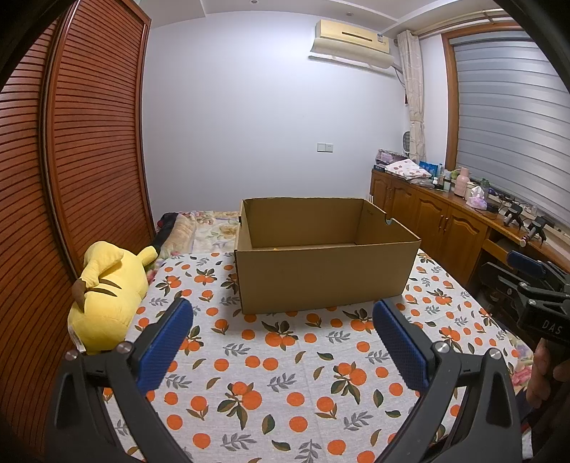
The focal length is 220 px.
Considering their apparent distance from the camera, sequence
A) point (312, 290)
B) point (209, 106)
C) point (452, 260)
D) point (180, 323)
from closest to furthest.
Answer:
point (180, 323)
point (312, 290)
point (452, 260)
point (209, 106)

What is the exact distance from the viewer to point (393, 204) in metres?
1.958

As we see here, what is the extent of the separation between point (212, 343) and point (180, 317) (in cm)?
22.9

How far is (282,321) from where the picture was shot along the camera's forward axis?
1.071 ft

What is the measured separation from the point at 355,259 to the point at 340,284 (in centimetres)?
4.9

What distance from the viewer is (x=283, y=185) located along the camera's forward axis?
2.222 m

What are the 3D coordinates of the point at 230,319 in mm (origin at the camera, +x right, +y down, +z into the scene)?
(-87, 139, 325)

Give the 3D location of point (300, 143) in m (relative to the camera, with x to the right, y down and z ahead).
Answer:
(0.153, -0.872, 2.066)

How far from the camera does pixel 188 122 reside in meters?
1.784

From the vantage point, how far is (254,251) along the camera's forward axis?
28.2 cm

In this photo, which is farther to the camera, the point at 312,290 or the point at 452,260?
the point at 452,260

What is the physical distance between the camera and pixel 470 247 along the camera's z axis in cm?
106.2

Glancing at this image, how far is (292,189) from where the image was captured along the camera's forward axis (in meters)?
2.259

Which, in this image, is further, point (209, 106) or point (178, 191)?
point (178, 191)

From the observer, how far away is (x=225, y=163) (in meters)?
2.024

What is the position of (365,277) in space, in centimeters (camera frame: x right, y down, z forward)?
(13.0, 7.4, 33.4)

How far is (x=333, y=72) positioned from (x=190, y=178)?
1.820 m

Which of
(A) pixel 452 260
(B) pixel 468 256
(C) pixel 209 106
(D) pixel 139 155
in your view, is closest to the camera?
(D) pixel 139 155

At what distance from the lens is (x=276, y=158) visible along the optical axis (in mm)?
2094

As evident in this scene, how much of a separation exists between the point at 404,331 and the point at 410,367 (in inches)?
0.65

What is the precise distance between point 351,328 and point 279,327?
0.114 m

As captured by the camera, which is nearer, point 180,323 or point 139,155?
point 180,323

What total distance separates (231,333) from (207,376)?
8.2 centimetres
